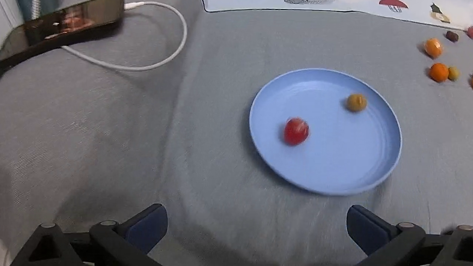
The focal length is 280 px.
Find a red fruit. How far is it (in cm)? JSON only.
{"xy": [296, 131], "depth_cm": 33.0}
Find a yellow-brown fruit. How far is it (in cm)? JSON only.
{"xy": [356, 102], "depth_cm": 36.0}
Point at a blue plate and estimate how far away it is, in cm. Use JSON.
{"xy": [323, 175], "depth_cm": 32.0}
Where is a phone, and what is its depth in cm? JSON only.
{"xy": [63, 26], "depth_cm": 22.7}
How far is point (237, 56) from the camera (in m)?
0.45
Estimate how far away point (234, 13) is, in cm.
53.3
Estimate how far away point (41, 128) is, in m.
0.18
